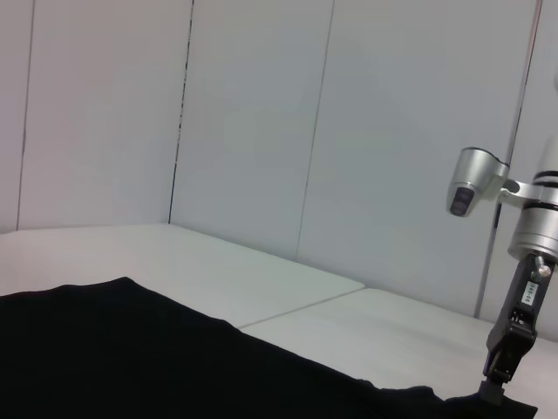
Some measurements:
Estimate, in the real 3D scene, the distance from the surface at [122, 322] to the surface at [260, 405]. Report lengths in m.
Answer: approximately 0.233 metres
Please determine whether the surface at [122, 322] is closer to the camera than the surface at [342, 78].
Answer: yes
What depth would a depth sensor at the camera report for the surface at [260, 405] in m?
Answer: approximately 0.508 metres
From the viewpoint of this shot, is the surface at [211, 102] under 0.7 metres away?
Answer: no
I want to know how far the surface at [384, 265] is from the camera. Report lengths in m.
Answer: approximately 1.026 metres
